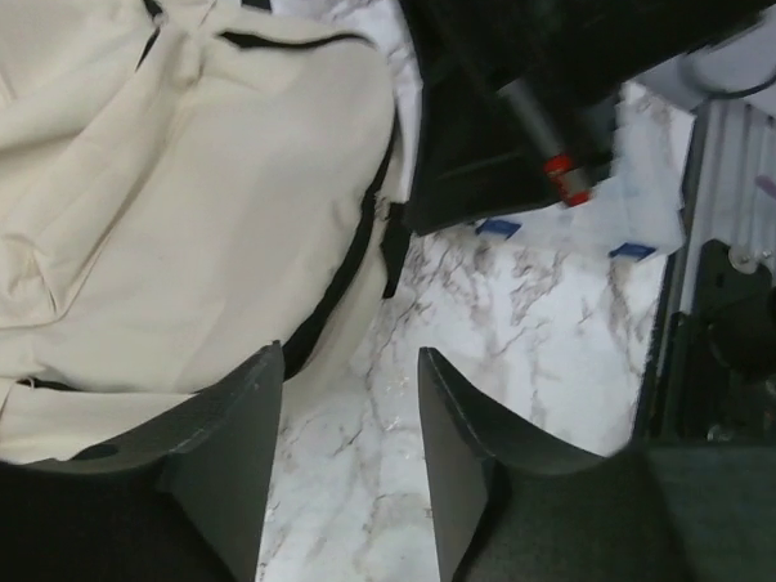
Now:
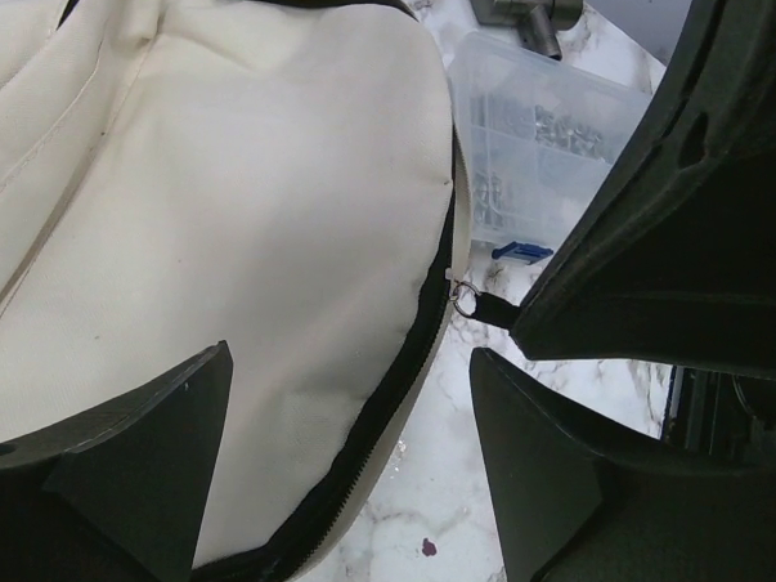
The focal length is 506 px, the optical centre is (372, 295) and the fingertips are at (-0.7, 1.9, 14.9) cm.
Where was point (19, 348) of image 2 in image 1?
[115, 270]
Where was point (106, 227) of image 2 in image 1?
[169, 199]
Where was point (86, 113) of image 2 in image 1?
[153, 127]
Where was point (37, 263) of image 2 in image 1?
[124, 218]
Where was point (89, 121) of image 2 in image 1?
[155, 133]
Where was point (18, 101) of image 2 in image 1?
[111, 116]
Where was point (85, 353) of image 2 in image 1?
[154, 267]
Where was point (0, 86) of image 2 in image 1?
[101, 109]
